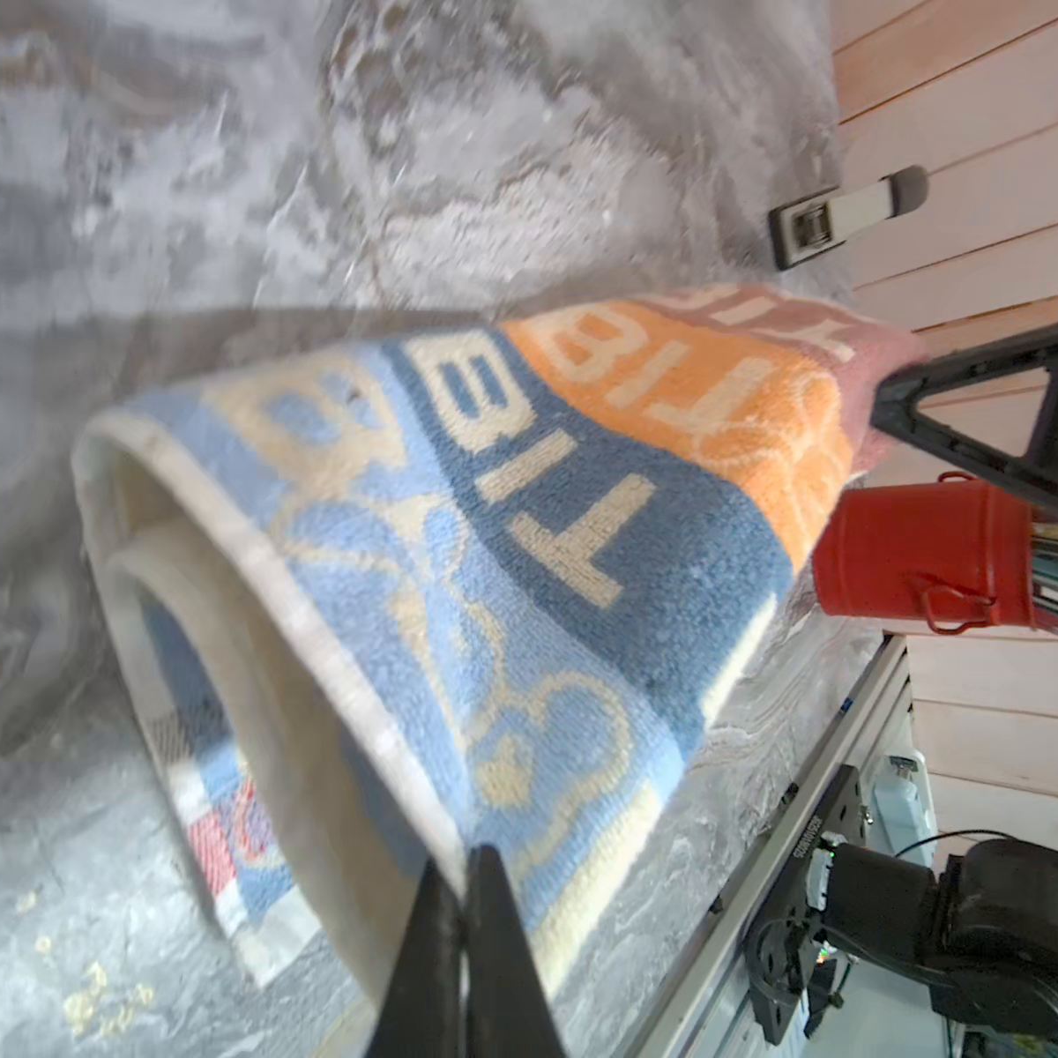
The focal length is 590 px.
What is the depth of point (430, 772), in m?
0.092
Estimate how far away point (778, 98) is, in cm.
40.1
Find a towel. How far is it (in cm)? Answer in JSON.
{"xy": [450, 553], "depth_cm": 13.9}
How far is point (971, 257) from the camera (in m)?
0.509
